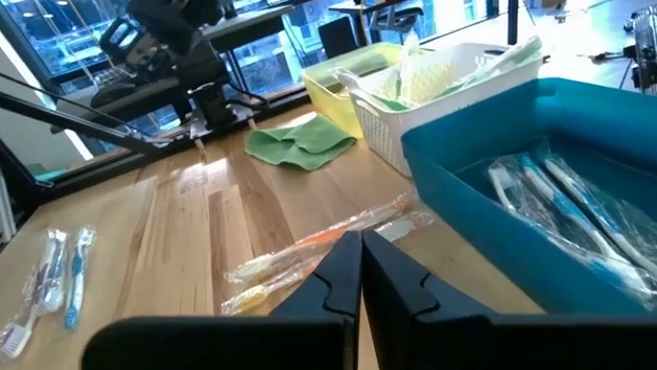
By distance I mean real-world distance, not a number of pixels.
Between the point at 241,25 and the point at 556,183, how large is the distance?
3.301 ft

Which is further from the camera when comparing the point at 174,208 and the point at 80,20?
the point at 80,20

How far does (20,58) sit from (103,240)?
3.47m

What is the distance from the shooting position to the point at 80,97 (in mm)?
1043

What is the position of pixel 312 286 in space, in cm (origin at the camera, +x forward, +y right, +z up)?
(6.8, -0.3, -2.0)

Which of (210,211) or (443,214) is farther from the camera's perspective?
(210,211)

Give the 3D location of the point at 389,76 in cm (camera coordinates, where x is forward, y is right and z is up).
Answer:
(45.1, 8.1, 14.5)

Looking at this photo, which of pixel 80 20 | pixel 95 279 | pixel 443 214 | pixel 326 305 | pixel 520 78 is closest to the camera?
pixel 326 305

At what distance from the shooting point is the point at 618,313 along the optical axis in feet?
0.52

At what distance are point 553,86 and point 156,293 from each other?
0.45 metres

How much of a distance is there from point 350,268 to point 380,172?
1.108 ft

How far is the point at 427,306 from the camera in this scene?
60mm

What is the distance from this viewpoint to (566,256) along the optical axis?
0.17 m

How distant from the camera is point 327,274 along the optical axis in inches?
2.89

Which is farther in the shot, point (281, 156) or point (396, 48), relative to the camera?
point (396, 48)

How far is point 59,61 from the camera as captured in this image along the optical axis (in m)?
3.03

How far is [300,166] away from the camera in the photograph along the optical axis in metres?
0.47

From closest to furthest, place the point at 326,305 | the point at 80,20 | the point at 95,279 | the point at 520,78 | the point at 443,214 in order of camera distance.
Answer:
the point at 326,305
the point at 443,214
the point at 520,78
the point at 95,279
the point at 80,20

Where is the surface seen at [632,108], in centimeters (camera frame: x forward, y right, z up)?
(28.3, 26.0, 6.6)

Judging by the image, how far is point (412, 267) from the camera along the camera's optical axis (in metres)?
0.08

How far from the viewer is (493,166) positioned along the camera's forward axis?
13.43 inches

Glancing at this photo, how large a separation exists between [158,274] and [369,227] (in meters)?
0.23

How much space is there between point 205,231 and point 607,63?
2934mm
